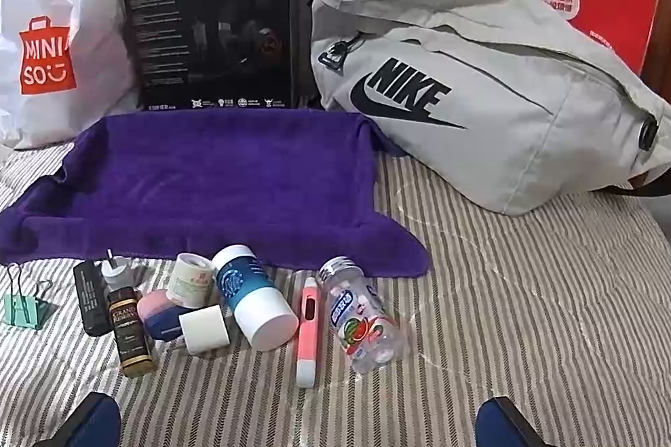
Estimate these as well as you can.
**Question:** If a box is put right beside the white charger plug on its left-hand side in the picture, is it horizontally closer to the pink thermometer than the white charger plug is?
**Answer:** No

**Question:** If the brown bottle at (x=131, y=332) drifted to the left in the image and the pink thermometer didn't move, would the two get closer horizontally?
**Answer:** No

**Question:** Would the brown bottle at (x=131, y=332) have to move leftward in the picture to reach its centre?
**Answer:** No

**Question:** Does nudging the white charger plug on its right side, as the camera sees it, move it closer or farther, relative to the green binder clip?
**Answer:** Closer

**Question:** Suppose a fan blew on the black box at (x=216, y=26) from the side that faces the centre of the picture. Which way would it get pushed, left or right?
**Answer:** Left

